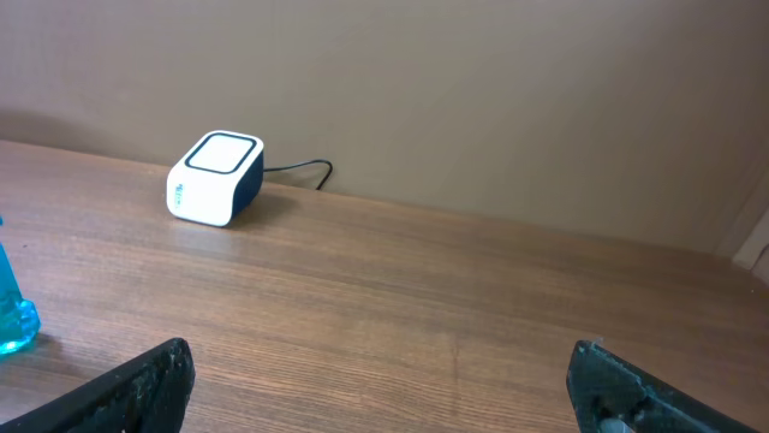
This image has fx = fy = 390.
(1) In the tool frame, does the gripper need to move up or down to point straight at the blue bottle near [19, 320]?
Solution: Down
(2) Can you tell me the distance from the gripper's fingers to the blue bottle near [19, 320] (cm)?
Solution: Approx. 32.7 centimeters
